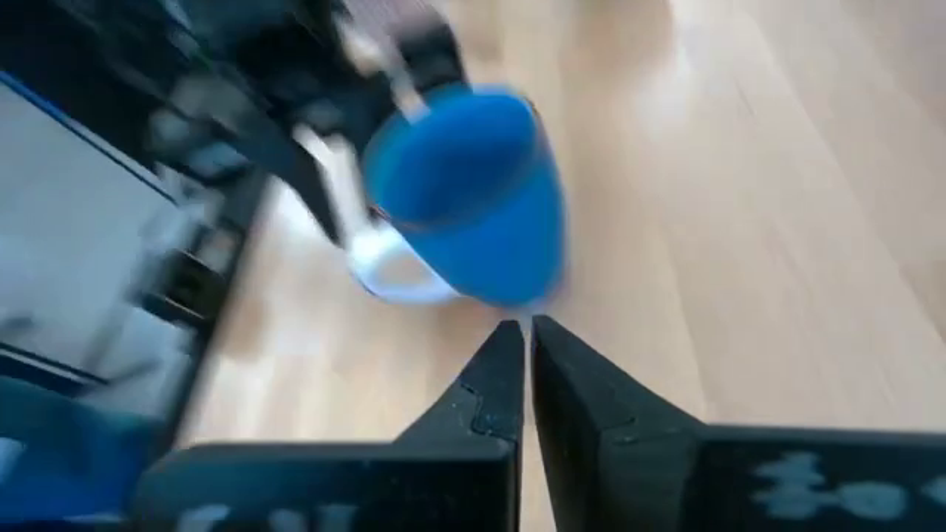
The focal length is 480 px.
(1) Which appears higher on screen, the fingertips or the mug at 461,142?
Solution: the mug at 461,142
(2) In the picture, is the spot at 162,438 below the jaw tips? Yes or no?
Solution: yes
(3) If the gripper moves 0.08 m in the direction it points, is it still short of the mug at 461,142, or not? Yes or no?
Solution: yes
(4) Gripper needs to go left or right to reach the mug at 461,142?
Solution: left
